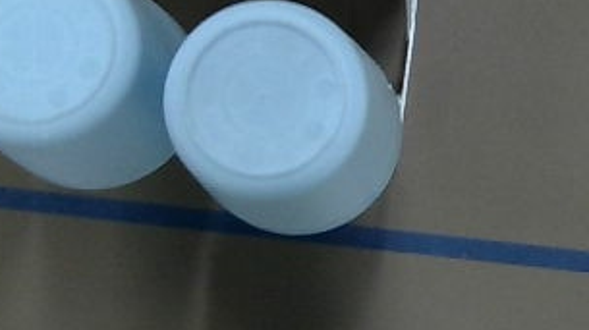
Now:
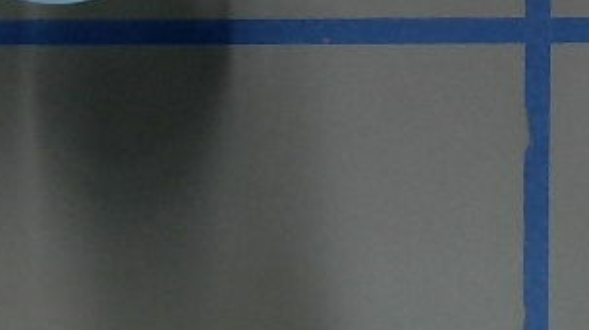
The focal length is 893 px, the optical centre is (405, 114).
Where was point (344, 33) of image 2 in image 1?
[480, 252]
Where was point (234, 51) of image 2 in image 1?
[385, 256]
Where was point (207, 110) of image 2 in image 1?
[355, 305]
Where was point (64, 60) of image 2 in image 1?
[238, 248]
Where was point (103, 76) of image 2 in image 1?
[270, 265]
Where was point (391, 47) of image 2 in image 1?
[518, 268]
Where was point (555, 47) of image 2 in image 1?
out of view
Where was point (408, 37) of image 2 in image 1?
[534, 261]
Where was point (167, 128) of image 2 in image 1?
[318, 316]
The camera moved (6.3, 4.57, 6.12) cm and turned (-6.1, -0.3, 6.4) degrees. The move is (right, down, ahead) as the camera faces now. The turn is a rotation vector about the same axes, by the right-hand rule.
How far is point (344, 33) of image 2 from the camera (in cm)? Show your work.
Same point in image 1: (480, 252)
Lens distortion: small
With the camera's turn undone = (480, 252) rotated by (6.1, 0.3, -6.4) degrees = (493, 147)
Shift in x = 493 - 344 = 149 px
Pixels from centre = 493 - 405 = 88 px
Depth = (focal length × move right - pixels from centre × move ahead) / shift = (893 × 6.3 - 88 × 6.12) / 149 = (5625.9 - 538.56) / 149 = 5087.34 / 149 = 34.1 cm
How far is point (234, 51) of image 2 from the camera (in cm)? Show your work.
Same point in image 1: (385, 256)
Lens distortion: small
With the camera's turn undone = (385, 256) rotated by (6.1, 0.3, -6.4) degrees = (400, 161)
Shift in x = 400 - 234 = 166 px
Pixels from centre = 400 - 405 = -5 px
Depth = (focal length × move right - pixels from centre × move ahead) / shift = (893 × 6.3 - (-5) × 6.12) / 166 = (5625.9 - (-30.6)) / 166 = 5656.5 / 166 = 34.1 cm
